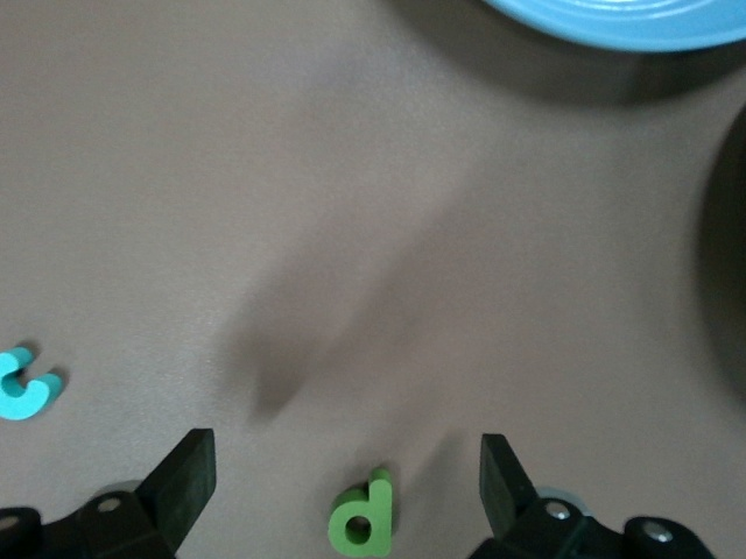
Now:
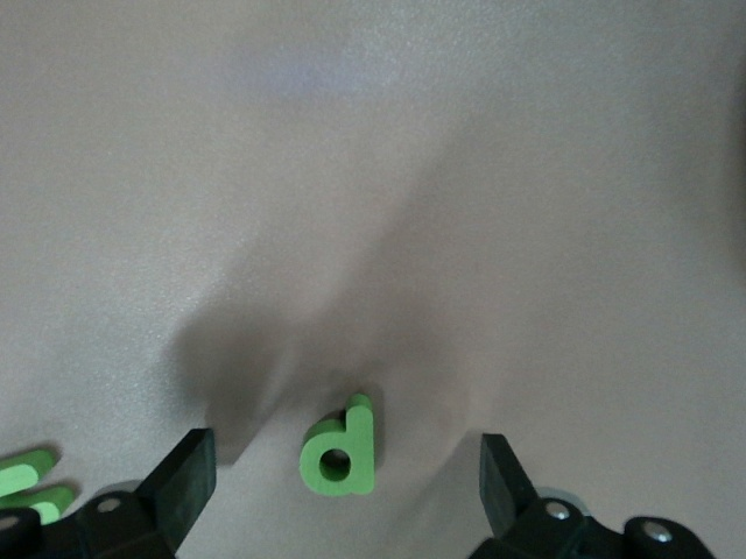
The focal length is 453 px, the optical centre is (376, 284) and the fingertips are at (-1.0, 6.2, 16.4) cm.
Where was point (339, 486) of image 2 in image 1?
[361, 548]
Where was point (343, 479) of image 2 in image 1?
[364, 542]
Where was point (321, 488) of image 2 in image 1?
[345, 550]
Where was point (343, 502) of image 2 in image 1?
out of view
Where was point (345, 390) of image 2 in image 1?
[369, 464]
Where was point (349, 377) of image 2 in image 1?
[372, 453]
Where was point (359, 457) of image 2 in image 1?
[379, 524]
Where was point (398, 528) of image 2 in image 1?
out of view
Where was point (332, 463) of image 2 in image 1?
[355, 528]
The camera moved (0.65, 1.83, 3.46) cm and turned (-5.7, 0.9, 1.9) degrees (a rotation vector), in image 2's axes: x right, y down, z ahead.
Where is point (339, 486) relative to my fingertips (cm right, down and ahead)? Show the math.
Match in image 1: (361, 548)
Lens distortion: small
Corrected for the turn = (361, 548) rotated by (5.7, -0.9, -1.9) degrees = (362, 491)
Shift in x = 362 - 339 = 23 px
Pixels from centre = 362 - 376 = -14 px
Depth = (focal length * move right - pixels from centre * move ahead) / shift = (453 * 0.65 - (-14) * 3.46) / 23 = (294.45 - (-48.44)) / 23 = 342.89 / 23 = 14.9 cm
Right of the camera = (x - centre x) * depth / focal length = (339 - 376) * 14.9 / 453 = -1.2 cm
Down from the camera = (y - centre y) * depth / focal length = (486 - 284) * 14.9 / 453 = 6.6 cm
From the fingertips = (right, down, depth) - fingertips = (-1.2, 6.6, 14.9) - (-1.0, 6.2, 16.4) = (-0.2, 0.4, -1.5) cm
Between the fingers? yes
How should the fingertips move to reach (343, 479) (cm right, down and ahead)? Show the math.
Match in image 1: (364, 542)
Lens distortion: small
Corrected for the turn = (364, 542) rotated by (5.7, -0.9, -1.9) degrees = (365, 486)
Shift in x = 365 - 343 = 22 px
Pixels from centre = 365 - 376 = -11 px
Depth = (focal length * move right - pixels from centre * move ahead) / shift = (453 * 0.65 - (-11) * 3.46) / 22 = (294.45 - (-38.06)) / 22 = 332.51 / 22 = 15.1 cm
Right of the camera = (x - centre x) * depth / focal length = (343 - 376) * 15.1 / 453 = -1.1 cm
Down from the camera = (y - centre y) * depth / focal length = (479 - 284) * 15.1 / 453 = 6.5 cm
From the fingertips = (right, down, depth) - fingertips = (-1.1, 6.5, 15.1) - (-1.0, 6.2, 16.4) = (-0.1, 0.3, -1.3) cm
Between the fingers? yes
